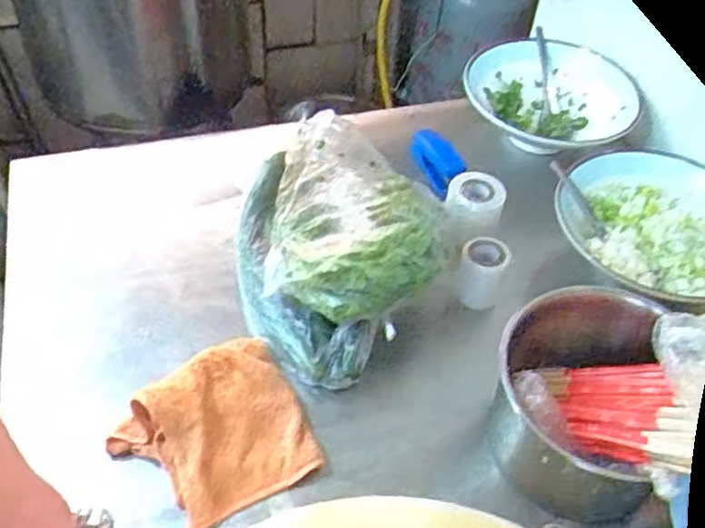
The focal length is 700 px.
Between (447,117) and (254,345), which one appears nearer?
(254,345)

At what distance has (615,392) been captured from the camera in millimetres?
590

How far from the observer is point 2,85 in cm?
176.2

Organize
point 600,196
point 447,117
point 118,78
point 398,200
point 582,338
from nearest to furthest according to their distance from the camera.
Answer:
point 582,338 → point 398,200 → point 600,196 → point 447,117 → point 118,78

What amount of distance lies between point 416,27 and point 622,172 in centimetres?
155.7

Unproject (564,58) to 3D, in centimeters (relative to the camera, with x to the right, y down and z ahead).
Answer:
(29.3, -28.4, 96.9)

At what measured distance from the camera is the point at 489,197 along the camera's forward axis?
30.56 inches

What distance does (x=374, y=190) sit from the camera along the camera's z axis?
73.0cm

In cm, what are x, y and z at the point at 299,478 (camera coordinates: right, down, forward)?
(-4.6, 18.7, 61.0)

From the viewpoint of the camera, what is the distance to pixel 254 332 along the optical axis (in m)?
0.70

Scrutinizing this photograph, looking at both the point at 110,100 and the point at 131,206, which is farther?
the point at 110,100

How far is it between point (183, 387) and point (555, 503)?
1.105 feet

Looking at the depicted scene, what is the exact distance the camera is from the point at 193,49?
4.960ft

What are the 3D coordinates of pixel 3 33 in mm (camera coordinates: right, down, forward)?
(-816, -540, 1639)

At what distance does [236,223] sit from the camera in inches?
30.99

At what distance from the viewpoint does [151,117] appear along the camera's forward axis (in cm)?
163.4

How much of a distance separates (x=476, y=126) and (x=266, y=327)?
432 mm

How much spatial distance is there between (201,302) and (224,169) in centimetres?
18.9

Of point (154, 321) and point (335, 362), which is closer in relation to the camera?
point (335, 362)

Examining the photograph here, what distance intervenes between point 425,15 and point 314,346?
5.593 feet

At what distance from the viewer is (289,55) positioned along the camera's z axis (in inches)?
91.29

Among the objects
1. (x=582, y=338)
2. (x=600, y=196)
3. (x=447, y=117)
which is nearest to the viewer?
(x=582, y=338)

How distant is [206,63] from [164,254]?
0.85m
